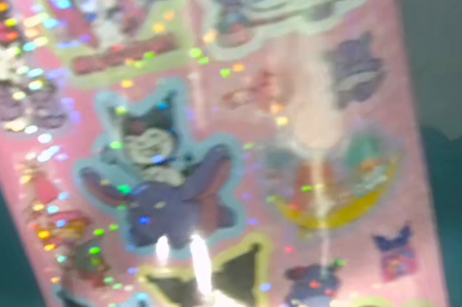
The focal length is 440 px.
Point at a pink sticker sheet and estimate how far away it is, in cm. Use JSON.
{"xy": [160, 6], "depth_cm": 7.7}
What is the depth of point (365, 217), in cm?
8.7
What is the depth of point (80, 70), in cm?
8.1
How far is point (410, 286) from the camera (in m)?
0.091
